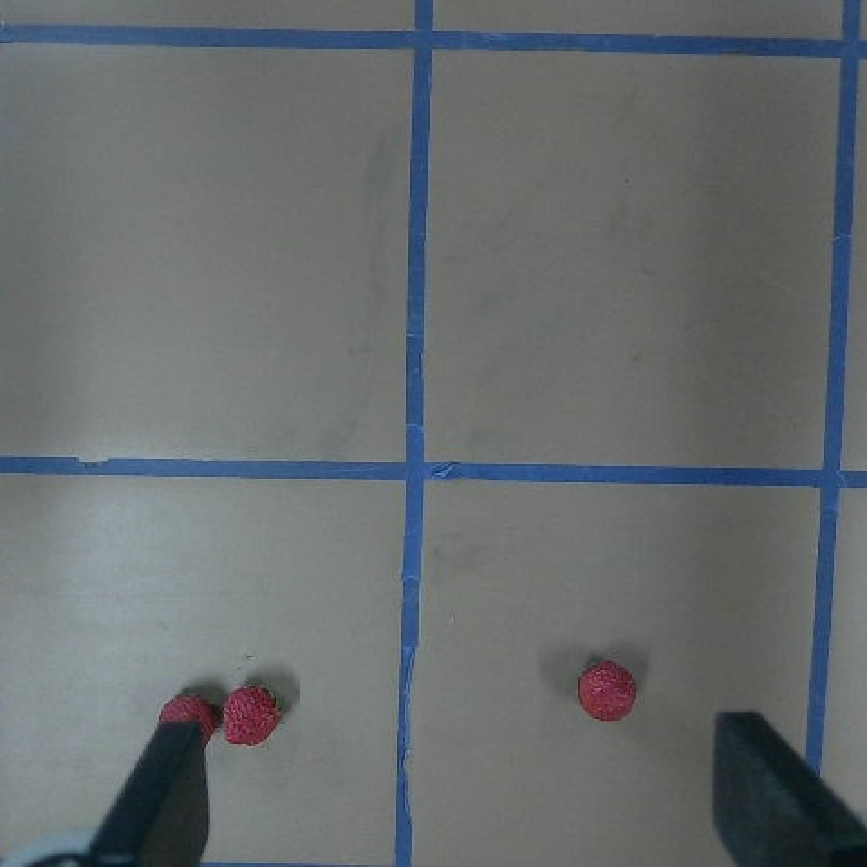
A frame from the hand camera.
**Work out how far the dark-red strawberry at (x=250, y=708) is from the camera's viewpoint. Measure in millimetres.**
455 millimetres

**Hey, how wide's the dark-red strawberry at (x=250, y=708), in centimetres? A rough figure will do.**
3 centimetres

